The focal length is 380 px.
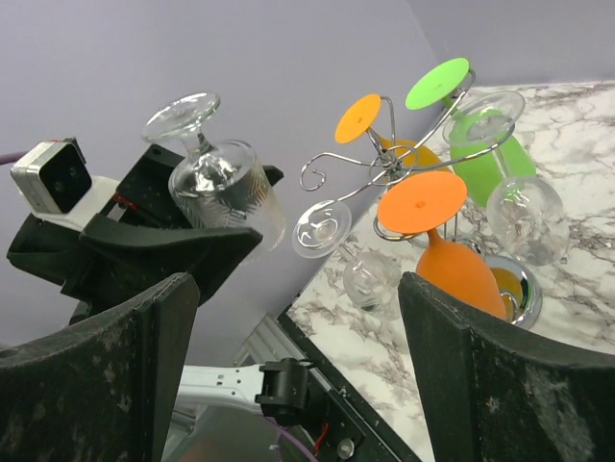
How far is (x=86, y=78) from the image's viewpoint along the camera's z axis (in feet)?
1.942

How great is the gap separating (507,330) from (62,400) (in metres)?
0.094

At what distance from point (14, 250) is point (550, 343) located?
1.172 feet

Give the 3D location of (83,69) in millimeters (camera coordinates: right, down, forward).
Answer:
(-359, -258, 587)

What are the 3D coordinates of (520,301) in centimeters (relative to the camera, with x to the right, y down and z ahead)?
(30.3, 9.8, 53.9)

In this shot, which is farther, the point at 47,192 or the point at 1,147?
the point at 1,147

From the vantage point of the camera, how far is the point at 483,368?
76 millimetres

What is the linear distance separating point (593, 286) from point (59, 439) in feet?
2.012

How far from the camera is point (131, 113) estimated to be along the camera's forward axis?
0.636m

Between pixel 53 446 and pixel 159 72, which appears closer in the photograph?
pixel 53 446

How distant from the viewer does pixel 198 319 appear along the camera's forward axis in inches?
32.08

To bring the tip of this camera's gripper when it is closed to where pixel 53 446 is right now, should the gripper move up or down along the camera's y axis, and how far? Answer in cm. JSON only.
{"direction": "down", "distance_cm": 2.0}

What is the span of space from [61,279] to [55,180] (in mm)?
89

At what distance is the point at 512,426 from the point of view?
6.5cm

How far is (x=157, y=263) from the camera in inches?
10.73

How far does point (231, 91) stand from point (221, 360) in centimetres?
59.0

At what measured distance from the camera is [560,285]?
53.1 cm

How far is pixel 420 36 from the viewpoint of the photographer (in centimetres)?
88.4

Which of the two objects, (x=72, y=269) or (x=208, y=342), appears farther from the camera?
(x=208, y=342)

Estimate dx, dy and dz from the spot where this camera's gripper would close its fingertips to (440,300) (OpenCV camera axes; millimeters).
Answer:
(43, 0, -41)

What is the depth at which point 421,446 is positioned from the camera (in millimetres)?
526

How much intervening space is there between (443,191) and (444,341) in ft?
0.765

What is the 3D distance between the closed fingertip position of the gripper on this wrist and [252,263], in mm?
706

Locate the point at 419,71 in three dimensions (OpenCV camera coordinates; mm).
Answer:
(266, -395, 913)

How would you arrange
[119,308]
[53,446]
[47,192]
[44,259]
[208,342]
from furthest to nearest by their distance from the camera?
[208,342], [44,259], [47,192], [119,308], [53,446]

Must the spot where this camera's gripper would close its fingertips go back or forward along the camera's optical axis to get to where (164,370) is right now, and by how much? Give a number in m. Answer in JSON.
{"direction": "back", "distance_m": 0.033}

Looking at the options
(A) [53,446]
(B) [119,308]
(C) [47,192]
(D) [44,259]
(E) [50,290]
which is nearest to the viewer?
(A) [53,446]
